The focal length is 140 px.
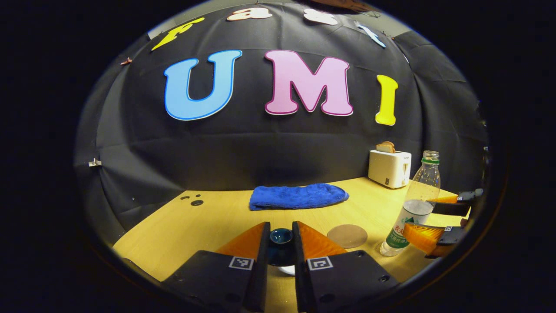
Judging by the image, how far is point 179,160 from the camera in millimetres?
480

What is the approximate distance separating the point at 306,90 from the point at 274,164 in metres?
0.343

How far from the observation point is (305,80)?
43.8 centimetres

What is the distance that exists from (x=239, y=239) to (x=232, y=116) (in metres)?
0.451

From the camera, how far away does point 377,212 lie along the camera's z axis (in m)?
0.323

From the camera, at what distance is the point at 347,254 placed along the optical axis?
64mm

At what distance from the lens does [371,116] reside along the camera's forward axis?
51.1 centimetres

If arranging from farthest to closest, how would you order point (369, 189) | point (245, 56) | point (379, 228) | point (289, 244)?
point (369, 189) > point (245, 56) > point (379, 228) > point (289, 244)

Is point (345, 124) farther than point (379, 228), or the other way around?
point (345, 124)

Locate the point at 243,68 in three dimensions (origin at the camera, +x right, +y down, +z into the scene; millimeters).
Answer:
(-133, -371, 392)

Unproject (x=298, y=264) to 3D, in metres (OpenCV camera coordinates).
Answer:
(0.011, 0.077, 0.066)

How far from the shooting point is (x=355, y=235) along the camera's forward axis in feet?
0.799

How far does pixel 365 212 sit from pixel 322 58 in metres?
0.656

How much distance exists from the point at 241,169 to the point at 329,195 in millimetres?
350

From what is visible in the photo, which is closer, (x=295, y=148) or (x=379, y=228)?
(x=379, y=228)

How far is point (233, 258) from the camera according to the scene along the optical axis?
6.4 cm

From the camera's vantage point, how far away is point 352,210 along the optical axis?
370 mm
